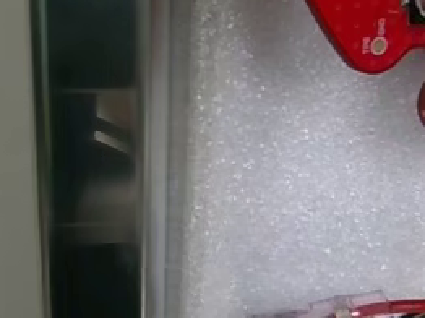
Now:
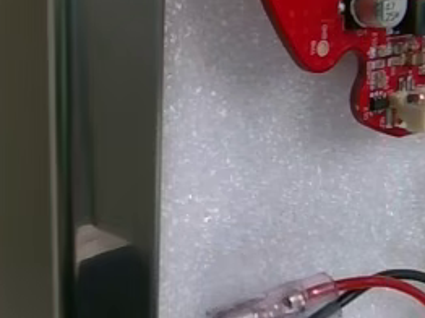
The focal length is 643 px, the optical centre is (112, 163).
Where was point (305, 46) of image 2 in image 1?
moved
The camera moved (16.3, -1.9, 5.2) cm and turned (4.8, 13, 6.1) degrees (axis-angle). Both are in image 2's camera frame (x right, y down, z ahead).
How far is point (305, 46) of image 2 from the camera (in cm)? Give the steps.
In image 1: it moved, so can't triangulate
Depth: about 11.3 cm
